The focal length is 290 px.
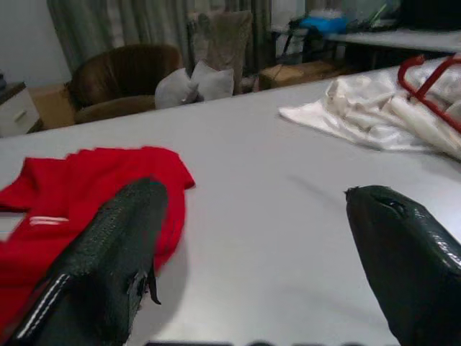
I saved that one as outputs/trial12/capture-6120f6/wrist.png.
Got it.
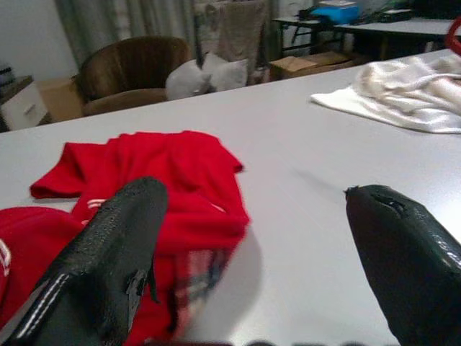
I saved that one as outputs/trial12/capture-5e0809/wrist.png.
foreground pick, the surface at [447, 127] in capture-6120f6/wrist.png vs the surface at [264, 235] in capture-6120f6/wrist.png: the surface at [264, 235] in capture-6120f6/wrist.png
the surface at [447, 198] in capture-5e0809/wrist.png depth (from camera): 310 millimetres
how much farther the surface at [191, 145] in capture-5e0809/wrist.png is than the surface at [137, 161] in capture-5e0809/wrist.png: 63 millimetres
